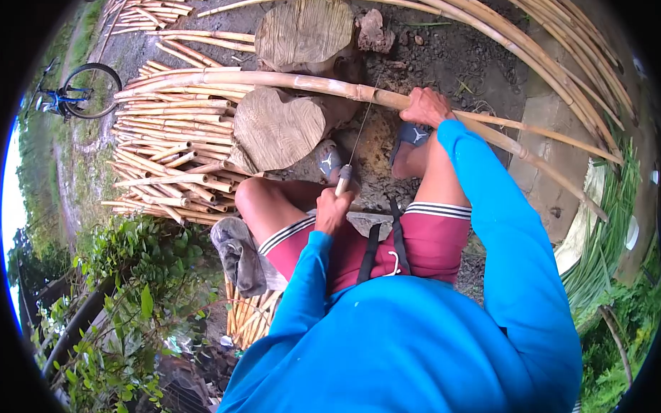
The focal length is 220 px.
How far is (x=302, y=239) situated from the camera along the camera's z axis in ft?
1.639

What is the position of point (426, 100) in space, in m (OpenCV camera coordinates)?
(0.198, -0.226, 0.389)

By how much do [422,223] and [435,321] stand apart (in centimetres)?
24.9

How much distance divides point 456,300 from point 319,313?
264 millimetres

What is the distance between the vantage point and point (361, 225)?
1007mm

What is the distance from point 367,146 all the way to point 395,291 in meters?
0.672

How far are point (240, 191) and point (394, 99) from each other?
0.419 m

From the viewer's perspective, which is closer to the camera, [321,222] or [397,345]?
[397,345]

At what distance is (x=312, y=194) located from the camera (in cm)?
64.1

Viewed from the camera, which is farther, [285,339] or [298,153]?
[298,153]

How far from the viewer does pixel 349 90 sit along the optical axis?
1.403ft

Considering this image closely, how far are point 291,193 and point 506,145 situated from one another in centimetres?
58.2

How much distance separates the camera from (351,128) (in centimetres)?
85.4

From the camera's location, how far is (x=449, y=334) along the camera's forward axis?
183mm

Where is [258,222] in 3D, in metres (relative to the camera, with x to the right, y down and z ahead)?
(-0.172, 0.037, 0.504)

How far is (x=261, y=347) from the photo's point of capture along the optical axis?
0.295m

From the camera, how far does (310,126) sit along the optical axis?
46.6 centimetres

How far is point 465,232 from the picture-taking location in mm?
410

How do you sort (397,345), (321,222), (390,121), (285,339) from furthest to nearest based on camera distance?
(390,121), (321,222), (285,339), (397,345)

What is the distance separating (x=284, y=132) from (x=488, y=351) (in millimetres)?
529

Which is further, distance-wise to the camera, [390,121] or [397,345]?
[390,121]

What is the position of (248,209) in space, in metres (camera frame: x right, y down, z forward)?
(-0.199, 0.005, 0.507)

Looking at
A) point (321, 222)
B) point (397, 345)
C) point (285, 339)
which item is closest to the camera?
point (397, 345)
